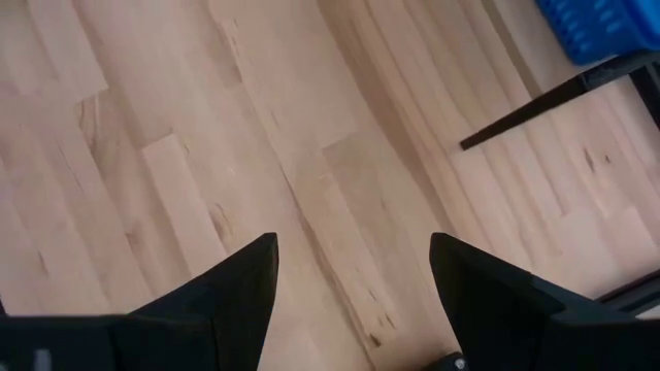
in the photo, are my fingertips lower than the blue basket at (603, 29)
Yes.
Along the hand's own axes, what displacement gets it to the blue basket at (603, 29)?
Right 14.3 centimeters, up 7.3 centimeters, forward 10.8 centimeters.
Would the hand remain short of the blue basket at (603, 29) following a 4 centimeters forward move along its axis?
Yes.
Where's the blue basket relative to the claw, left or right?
Right.
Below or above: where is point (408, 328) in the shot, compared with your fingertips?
Below.
